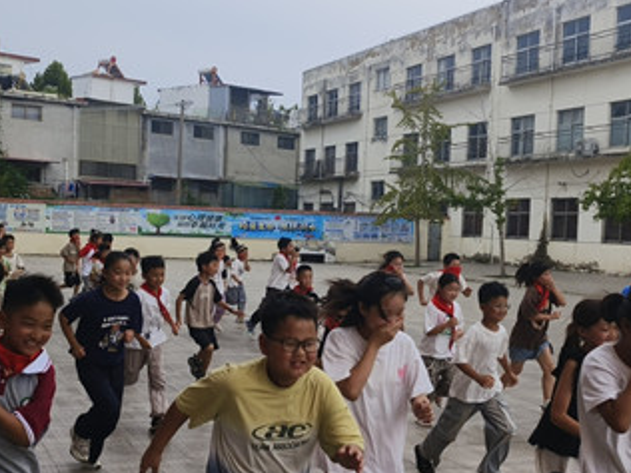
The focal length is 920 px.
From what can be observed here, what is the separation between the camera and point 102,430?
610 centimetres

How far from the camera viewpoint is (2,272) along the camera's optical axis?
24.0ft

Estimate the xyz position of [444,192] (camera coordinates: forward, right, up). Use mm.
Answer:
(36602, 5018, 1717)

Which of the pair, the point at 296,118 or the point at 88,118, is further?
the point at 296,118

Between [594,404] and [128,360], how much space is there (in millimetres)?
4198

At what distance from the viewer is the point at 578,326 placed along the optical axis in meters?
4.73

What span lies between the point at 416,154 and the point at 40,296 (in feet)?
119

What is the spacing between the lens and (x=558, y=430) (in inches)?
177

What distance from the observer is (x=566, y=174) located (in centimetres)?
3684

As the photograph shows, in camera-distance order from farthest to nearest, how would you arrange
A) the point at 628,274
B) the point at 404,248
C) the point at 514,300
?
the point at 404,248 → the point at 628,274 → the point at 514,300

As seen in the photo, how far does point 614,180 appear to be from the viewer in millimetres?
27036

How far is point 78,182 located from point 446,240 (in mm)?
17520

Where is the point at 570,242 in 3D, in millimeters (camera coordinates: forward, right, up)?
(36141, 9739, -244)

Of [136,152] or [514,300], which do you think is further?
[136,152]

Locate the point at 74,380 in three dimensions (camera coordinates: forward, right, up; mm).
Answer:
(9785, -2617, -1564)

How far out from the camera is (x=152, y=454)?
347 centimetres

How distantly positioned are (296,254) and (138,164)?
106 ft

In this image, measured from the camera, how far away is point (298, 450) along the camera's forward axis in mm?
3475

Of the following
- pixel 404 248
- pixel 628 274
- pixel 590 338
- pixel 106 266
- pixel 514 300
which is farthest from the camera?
pixel 404 248

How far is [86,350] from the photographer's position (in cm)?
612

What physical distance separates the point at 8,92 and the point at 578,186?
978 inches

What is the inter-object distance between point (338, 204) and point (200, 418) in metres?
47.8
